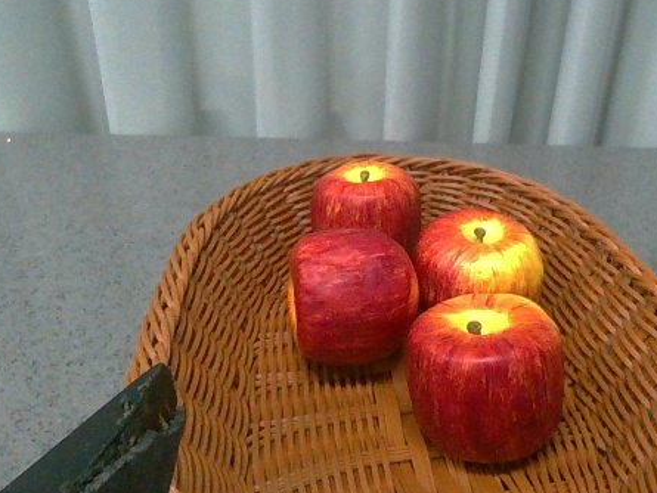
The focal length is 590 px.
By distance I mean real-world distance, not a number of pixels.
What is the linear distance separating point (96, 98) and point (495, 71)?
444 millimetres

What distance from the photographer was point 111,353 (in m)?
0.341

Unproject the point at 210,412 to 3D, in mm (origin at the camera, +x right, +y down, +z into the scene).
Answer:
(-50, 70, 251)

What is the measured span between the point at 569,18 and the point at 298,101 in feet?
0.960

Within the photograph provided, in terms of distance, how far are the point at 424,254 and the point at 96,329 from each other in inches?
7.97

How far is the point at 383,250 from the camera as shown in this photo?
28.7 cm

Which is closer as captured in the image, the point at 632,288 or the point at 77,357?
the point at 632,288

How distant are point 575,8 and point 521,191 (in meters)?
0.312

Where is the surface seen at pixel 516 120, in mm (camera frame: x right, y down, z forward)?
(211, -142, 653)

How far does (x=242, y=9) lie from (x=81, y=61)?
0.201m

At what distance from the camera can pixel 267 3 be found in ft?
1.902

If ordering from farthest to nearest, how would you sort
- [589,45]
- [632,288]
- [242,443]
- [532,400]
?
[589,45], [632,288], [242,443], [532,400]

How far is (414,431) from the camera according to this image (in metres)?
0.271

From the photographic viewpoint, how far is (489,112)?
24.80 inches

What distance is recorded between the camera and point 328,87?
653mm

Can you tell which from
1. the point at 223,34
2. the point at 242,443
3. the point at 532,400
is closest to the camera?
the point at 532,400

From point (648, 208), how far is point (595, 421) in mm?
303

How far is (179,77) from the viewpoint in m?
0.648

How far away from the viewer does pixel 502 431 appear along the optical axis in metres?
0.231

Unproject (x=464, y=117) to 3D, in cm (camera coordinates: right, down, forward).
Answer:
(15.3, -14.5, 65.4)

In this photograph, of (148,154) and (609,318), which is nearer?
(609,318)

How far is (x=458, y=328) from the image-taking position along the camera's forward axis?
0.802 feet

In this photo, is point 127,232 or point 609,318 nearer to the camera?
point 609,318
